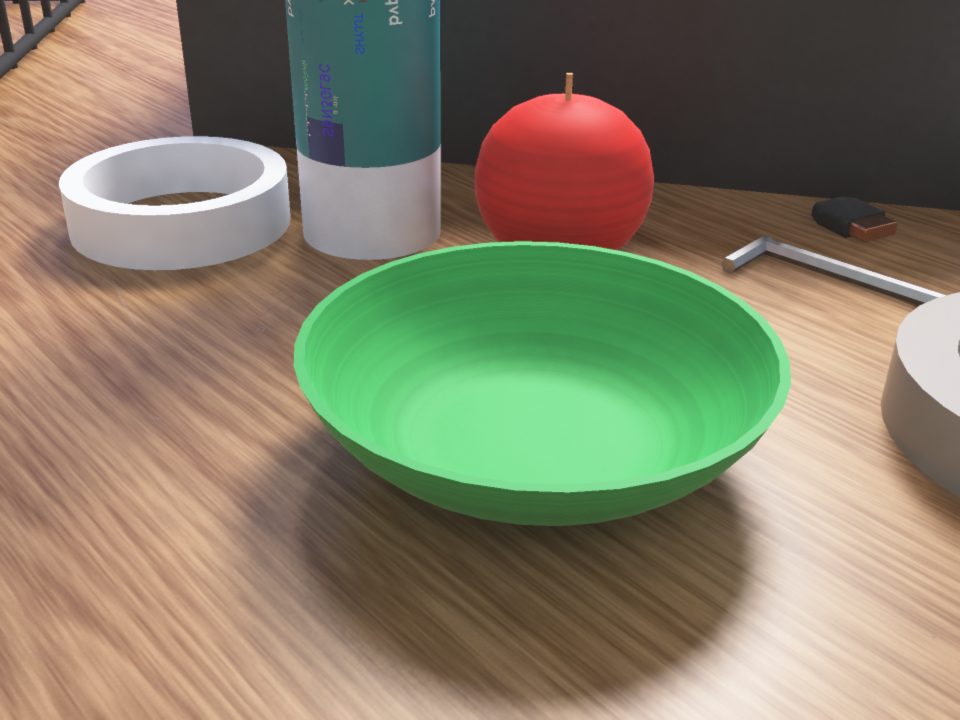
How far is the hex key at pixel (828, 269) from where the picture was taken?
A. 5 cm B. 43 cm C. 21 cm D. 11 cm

B. 43 cm

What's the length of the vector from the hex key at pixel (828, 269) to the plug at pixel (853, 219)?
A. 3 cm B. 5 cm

B. 5 cm

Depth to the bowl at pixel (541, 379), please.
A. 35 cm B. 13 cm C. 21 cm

A. 35 cm

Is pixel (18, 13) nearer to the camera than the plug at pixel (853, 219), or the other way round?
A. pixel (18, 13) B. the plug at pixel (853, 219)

B. the plug at pixel (853, 219)

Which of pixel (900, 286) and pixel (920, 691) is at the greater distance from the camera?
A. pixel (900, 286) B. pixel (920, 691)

A. pixel (900, 286)

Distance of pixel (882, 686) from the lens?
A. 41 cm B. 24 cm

B. 24 cm

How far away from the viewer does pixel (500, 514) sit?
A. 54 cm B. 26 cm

B. 26 cm

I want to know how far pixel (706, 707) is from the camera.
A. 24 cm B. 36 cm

A. 24 cm

